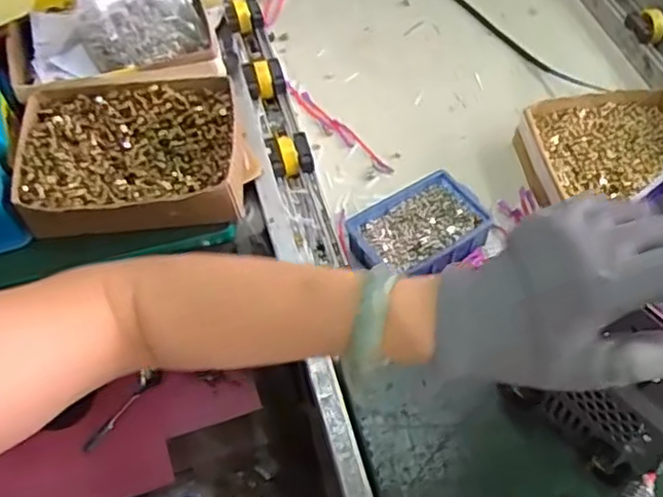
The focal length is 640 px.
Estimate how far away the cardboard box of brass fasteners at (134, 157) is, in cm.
67.9
